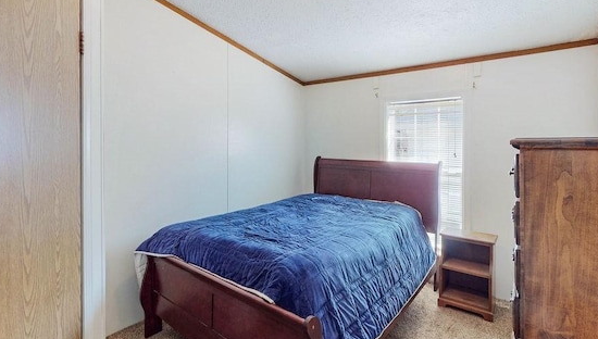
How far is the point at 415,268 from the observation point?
7.70 ft

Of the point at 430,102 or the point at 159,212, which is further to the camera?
the point at 430,102

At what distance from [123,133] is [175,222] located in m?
0.87

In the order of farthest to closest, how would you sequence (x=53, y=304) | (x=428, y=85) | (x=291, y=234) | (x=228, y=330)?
(x=428, y=85)
(x=291, y=234)
(x=228, y=330)
(x=53, y=304)

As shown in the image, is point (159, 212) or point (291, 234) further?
point (159, 212)

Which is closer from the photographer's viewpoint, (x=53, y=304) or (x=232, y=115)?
(x=53, y=304)

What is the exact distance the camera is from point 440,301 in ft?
8.76

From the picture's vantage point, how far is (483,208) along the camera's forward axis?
296 cm

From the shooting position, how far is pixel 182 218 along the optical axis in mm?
2823

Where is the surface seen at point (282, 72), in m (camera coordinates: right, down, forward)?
(-0.21, -1.25, 3.97)

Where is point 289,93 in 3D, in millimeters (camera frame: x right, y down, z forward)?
(-118, -1015, 4134)

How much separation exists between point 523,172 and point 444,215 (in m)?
2.52

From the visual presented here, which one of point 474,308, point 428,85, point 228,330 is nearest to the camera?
point 228,330

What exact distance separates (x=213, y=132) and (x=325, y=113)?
1.66 meters

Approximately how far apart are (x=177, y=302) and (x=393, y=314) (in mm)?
1379

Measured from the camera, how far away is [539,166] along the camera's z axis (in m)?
0.91

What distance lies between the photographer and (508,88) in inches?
111

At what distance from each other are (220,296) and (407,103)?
2.86m

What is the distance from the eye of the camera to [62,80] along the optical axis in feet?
4.38

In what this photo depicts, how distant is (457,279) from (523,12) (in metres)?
2.30

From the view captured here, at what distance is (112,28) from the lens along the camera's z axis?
2.33 metres

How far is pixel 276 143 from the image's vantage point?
3917mm

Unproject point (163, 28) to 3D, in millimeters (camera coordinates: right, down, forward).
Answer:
(-1143, -1192, 2652)
